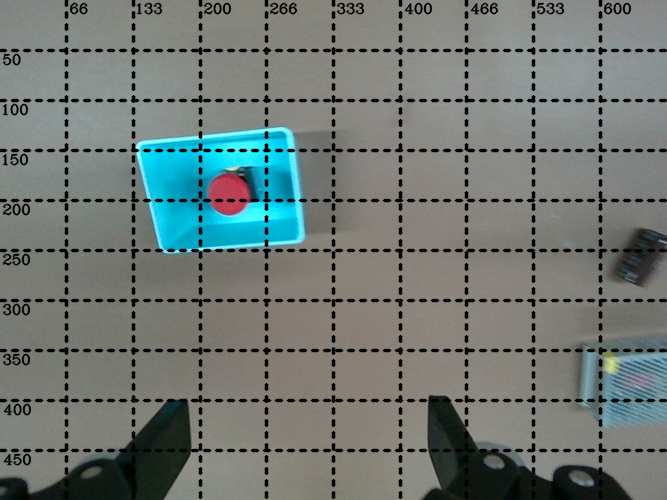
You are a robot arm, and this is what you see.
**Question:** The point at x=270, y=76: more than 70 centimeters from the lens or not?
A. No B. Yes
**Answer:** A.

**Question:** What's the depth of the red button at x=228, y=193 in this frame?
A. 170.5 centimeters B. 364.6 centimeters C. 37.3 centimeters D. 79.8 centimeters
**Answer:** C.

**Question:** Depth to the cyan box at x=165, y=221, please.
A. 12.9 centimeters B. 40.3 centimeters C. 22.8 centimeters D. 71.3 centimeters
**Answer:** B.

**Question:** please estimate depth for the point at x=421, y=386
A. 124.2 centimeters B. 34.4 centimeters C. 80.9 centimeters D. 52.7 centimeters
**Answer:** D.

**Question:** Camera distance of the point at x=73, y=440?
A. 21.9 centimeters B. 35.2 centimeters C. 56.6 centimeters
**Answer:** C.

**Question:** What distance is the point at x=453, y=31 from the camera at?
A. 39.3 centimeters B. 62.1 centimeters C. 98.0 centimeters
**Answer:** A.

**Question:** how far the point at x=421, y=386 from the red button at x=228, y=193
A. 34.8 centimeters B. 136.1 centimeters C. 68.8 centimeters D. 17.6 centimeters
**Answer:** A.

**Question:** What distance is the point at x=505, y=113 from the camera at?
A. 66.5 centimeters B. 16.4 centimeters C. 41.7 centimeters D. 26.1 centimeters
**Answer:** C.

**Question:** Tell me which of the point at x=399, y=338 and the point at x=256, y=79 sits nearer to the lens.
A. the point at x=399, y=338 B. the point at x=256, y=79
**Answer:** B.

